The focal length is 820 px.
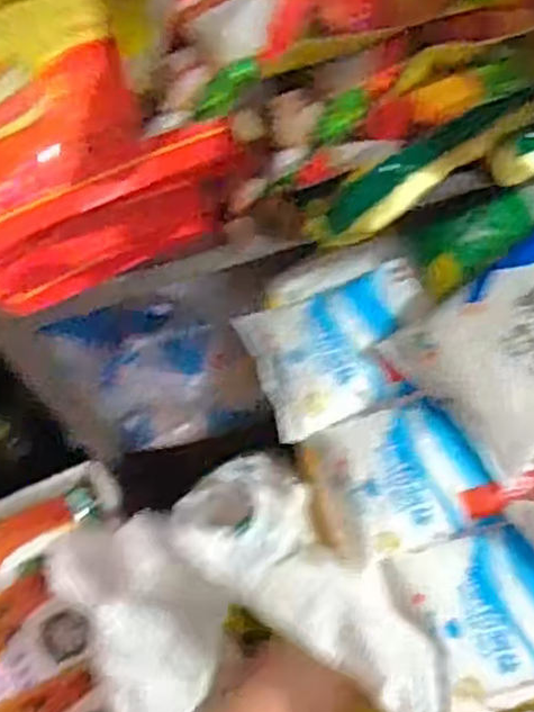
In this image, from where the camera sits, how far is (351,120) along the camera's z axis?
0.42 m

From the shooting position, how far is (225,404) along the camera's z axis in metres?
0.82

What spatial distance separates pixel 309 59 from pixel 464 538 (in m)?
0.37

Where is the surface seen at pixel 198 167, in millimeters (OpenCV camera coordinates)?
(-36, -101, 446)

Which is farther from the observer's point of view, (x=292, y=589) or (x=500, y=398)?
(x=500, y=398)

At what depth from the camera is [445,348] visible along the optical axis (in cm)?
60.3

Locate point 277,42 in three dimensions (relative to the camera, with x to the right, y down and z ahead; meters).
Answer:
(0.005, -0.145, 0.387)

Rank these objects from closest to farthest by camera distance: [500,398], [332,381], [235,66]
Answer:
[235,66] → [500,398] → [332,381]

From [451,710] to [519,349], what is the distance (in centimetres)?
26.2

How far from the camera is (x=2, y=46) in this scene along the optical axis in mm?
420

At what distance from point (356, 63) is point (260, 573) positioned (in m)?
0.28

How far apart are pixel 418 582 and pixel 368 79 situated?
0.36 m

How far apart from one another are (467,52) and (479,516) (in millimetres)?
336

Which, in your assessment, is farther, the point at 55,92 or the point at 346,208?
the point at 346,208

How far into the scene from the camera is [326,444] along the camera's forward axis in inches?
25.53

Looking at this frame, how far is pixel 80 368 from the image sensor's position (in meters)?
0.82

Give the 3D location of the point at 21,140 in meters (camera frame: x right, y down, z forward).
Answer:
(-0.118, -0.104, 0.406)

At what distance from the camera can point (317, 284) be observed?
701mm

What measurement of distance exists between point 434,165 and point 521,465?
22.9cm

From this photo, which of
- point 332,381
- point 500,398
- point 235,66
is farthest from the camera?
point 332,381

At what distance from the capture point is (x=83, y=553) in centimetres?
49.3

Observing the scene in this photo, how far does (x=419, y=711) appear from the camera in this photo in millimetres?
411

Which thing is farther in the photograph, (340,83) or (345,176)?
(345,176)
